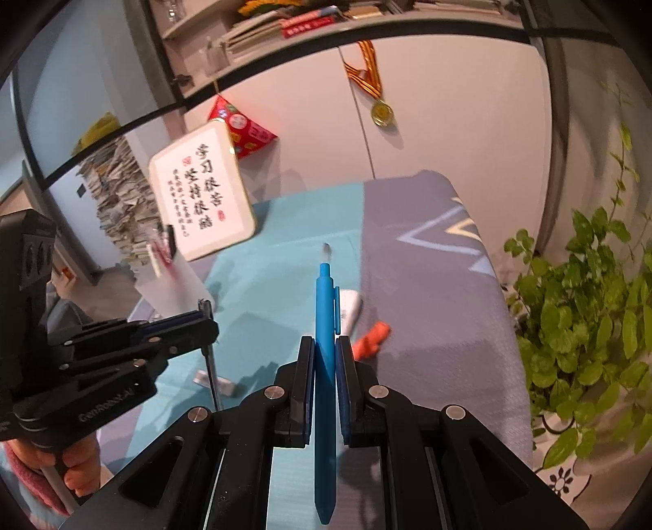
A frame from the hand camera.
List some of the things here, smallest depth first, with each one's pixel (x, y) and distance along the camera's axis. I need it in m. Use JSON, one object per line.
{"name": "orange-red object", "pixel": [367, 346], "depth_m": 0.211}
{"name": "white eraser", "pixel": [226, 387], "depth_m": 0.217}
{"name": "white eraser", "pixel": [350, 300], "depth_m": 0.243}
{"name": "translucent pen holder", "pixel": [177, 289], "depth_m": 0.262}
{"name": "white framed calligraphy sign", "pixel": [196, 182], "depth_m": 0.401}
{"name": "gold medal", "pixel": [382, 114], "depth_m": 0.497}

